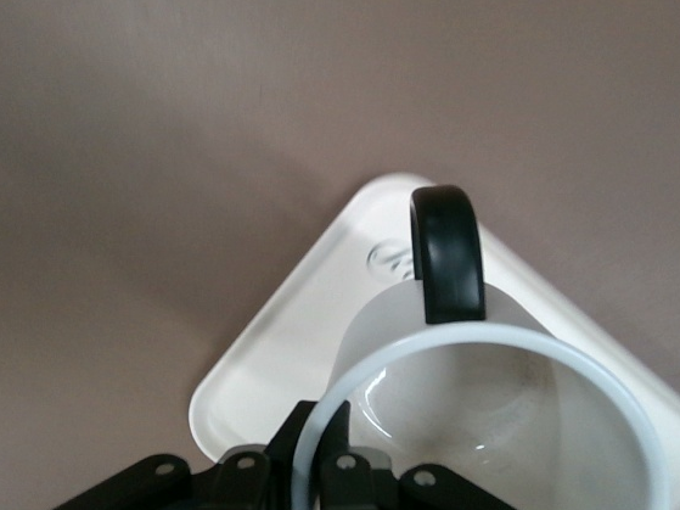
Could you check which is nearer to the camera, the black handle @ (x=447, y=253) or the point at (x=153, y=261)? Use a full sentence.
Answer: Out of the black handle @ (x=447, y=253) and the point at (x=153, y=261), closest to the camera is the black handle @ (x=447, y=253).
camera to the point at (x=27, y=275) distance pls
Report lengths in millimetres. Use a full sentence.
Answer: The distance between the lens and the point at (x=27, y=275) is 305 mm.
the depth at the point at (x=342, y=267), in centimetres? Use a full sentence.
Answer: The point at (x=342, y=267) sits 29.4 cm from the camera.
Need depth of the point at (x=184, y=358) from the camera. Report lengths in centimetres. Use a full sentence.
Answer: The point at (x=184, y=358) is at a depth of 30.7 cm.
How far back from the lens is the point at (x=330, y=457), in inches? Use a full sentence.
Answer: The camera sees the point at (x=330, y=457) at a depth of 4.8 in.
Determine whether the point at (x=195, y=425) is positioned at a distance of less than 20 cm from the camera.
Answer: Nope.
